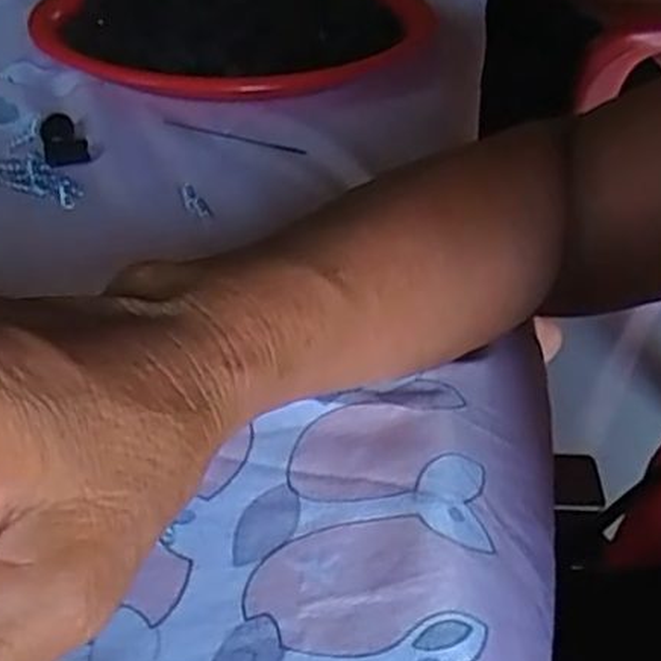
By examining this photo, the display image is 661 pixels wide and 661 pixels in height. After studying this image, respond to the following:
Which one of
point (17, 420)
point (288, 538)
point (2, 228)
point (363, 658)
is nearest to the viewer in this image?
point (17, 420)

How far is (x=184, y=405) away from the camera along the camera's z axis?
0.192 metres

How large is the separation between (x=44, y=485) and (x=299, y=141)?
1.066 feet

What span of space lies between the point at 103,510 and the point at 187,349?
0.151 feet

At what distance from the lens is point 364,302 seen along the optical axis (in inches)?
10.23

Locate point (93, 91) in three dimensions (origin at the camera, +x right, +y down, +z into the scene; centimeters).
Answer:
(-13.8, -13.9, 48.8)

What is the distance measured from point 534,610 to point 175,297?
5.37 inches

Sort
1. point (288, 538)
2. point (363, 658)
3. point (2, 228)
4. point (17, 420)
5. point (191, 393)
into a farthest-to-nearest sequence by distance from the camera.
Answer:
1. point (2, 228)
2. point (288, 538)
3. point (363, 658)
4. point (191, 393)
5. point (17, 420)

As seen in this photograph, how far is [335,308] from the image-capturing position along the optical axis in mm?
246

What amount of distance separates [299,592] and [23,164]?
28.2cm

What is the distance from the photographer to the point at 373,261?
0.267 m

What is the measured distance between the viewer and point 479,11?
70.9 cm

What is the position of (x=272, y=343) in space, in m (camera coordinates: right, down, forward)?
(-0.015, 0.003, 0.224)

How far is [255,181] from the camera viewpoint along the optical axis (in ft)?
1.406

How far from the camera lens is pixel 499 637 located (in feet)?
0.771

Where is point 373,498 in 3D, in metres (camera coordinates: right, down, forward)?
(0.013, 0.050, 0.261)

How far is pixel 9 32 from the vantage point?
60.0 centimetres

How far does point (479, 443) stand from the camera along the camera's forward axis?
0.287 metres

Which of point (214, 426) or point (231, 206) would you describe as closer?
point (214, 426)

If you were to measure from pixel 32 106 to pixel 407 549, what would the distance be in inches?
13.87

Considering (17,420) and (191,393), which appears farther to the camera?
(191,393)
